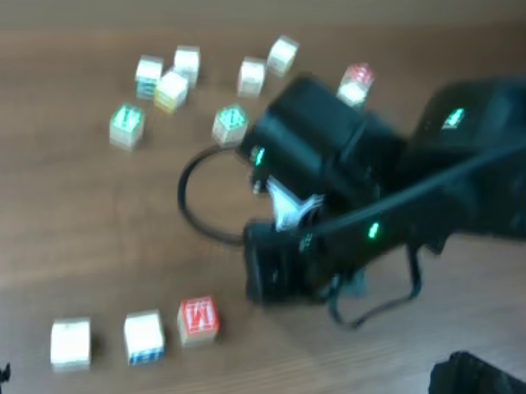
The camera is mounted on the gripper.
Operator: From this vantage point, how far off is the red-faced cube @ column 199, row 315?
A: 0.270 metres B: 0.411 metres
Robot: B
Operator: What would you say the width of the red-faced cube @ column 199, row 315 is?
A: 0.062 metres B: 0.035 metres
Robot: B
